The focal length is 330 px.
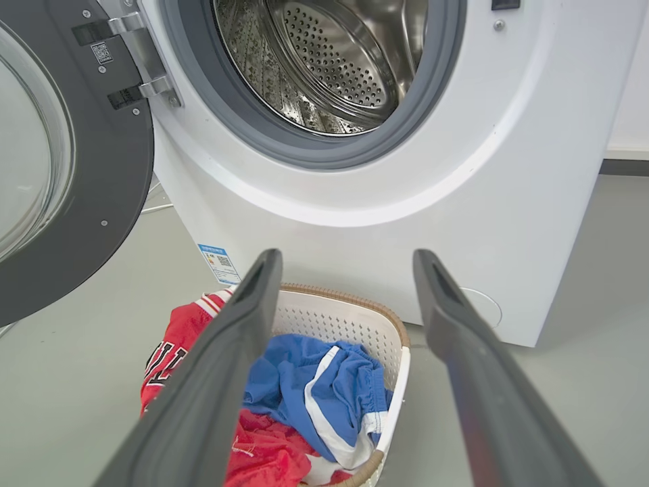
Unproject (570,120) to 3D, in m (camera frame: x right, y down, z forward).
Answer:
(0.216, -0.108, 0.276)

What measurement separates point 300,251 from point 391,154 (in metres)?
0.23

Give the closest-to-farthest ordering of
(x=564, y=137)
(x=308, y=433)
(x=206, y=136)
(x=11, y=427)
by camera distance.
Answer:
(x=564, y=137)
(x=308, y=433)
(x=206, y=136)
(x=11, y=427)

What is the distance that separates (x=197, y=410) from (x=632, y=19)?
350mm

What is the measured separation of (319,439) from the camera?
0.41 m

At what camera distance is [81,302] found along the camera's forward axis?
84.9 centimetres

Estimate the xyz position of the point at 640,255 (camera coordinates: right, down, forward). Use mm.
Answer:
(614, 23, 601)

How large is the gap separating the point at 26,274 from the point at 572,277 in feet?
2.82

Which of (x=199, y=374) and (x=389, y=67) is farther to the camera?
(x=389, y=67)

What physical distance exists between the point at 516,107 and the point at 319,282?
15.52 inches

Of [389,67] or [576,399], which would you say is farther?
[389,67]

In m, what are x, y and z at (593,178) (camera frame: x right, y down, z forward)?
(0.256, -0.062, 0.299)

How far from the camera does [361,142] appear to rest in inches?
15.50

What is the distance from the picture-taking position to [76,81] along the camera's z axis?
1.245 feet

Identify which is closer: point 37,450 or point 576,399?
point 576,399

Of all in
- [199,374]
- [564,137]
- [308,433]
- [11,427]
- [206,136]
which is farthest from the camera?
[11,427]

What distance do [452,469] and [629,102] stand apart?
83.9cm

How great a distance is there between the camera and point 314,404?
0.44 metres

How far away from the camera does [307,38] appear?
70.5 cm

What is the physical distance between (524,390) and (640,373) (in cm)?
59.4

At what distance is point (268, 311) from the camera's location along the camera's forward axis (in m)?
0.10

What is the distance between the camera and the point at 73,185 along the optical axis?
0.41 meters

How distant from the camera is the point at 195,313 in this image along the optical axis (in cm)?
48.6
